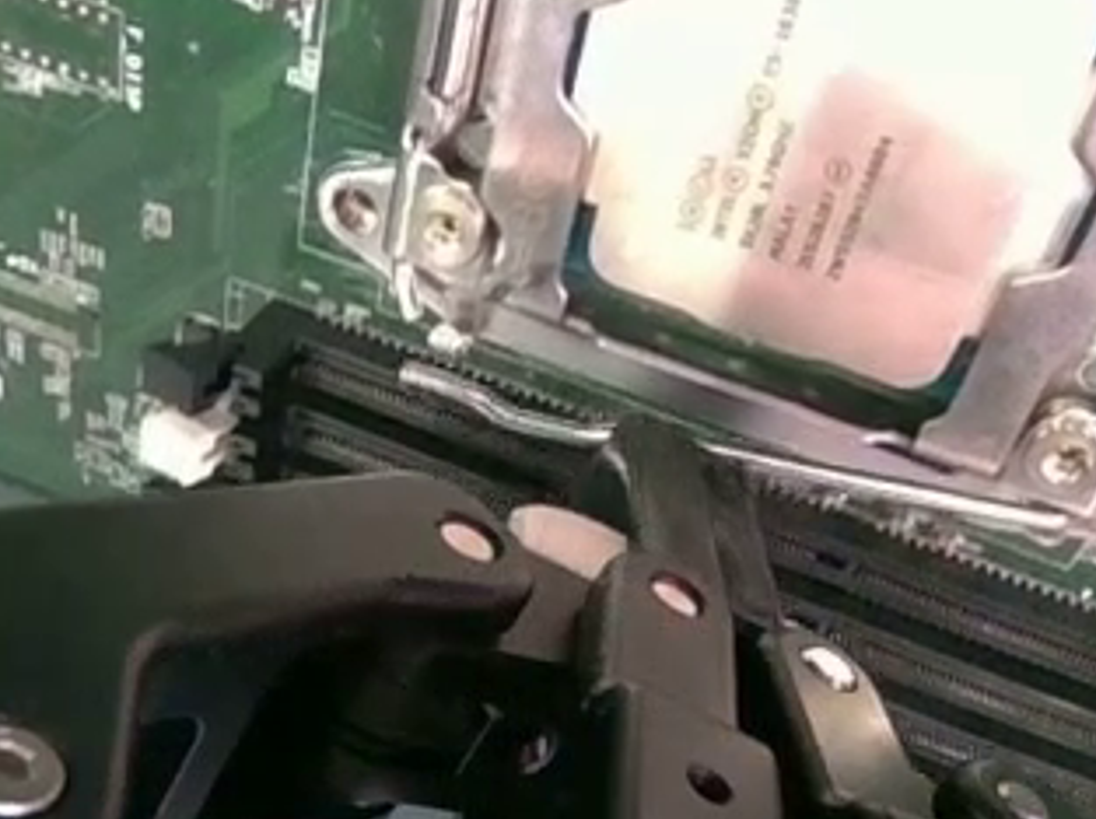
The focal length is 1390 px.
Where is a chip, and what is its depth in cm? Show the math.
Location: (828, 173)
Edge pixels: (587, 44), (1082, 209)
Size in the image = sqrt((1082 - 587)^2 + (209 - 44)^2) = 522 px
Real size ≈ 4.9 cm
Distance from the camera = focal length * real size / size in the image = 1390 * 4.9 / 522 = 13.0 cm
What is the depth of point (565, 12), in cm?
13.1
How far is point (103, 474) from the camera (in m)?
0.199
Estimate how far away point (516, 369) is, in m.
0.165
